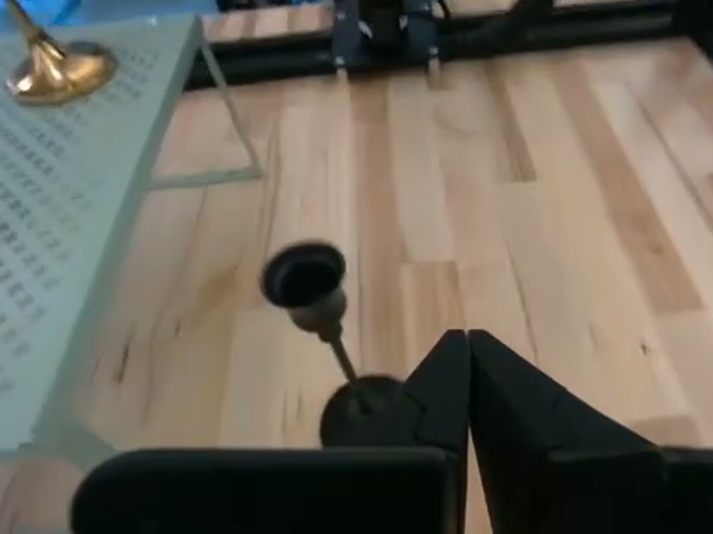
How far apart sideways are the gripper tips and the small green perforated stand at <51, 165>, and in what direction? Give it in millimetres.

left 220 mm

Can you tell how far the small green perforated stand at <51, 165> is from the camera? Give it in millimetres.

266 mm

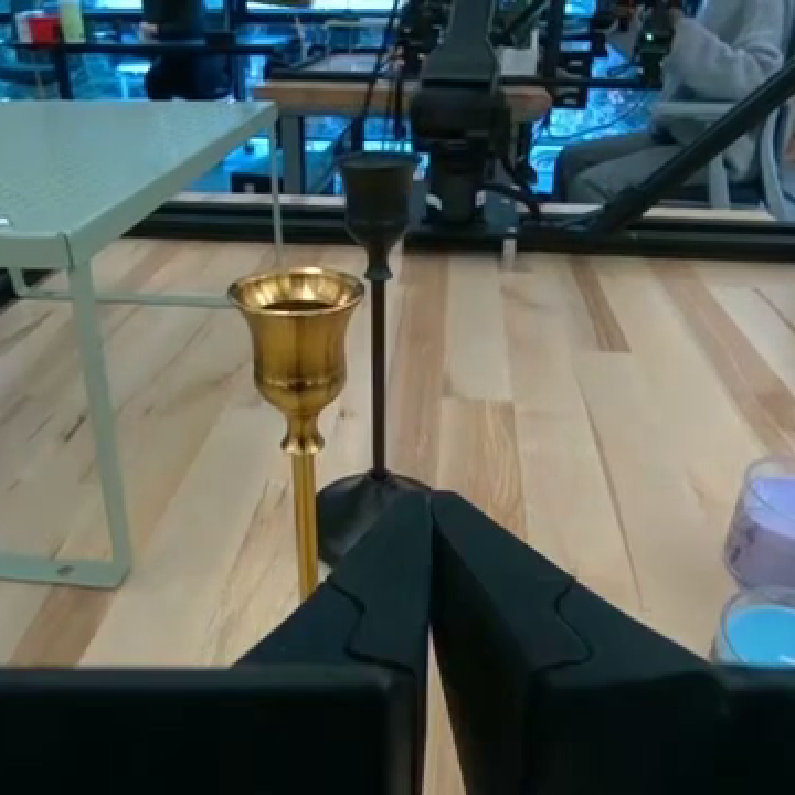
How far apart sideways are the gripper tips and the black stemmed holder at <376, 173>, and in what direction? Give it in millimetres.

left 6 mm

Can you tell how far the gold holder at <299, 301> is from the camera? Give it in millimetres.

182 mm

